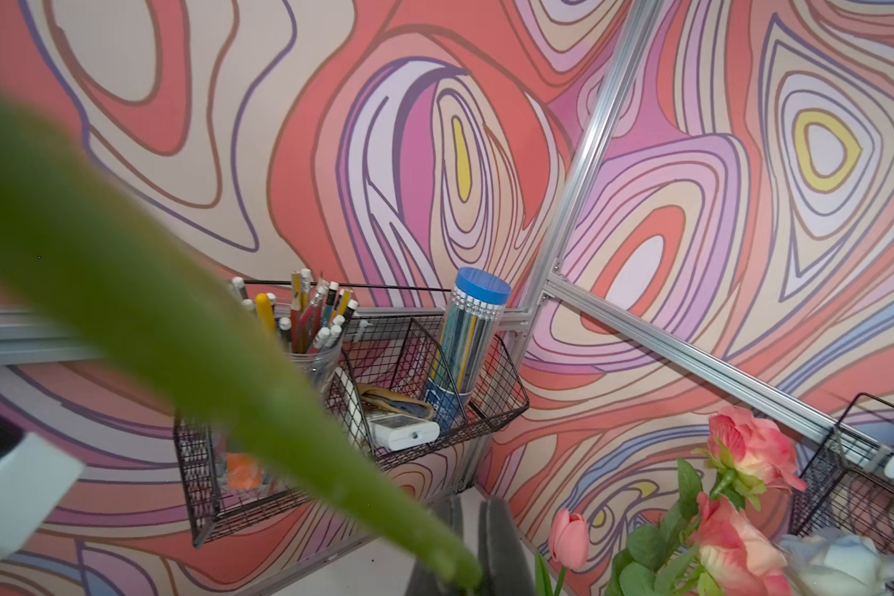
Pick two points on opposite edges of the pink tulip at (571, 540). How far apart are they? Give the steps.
Real size ~ 3.9 cm
Edges: (549, 534), (589, 545)
Apparent size = sqrt((589 - 549)**2 + (545 - 534)**2) = 41 px
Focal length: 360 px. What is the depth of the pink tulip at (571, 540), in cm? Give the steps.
Depth = focal length * real size / apparent size = 360 * 3.9 / 41 = 34.2 cm
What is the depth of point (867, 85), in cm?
42.7
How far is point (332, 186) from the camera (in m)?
0.374
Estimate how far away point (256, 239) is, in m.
0.347
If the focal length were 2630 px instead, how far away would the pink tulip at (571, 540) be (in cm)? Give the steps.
Depth = focal length * real size / apparent size = 2630 * 3.9 / 41 = 250.2 cm
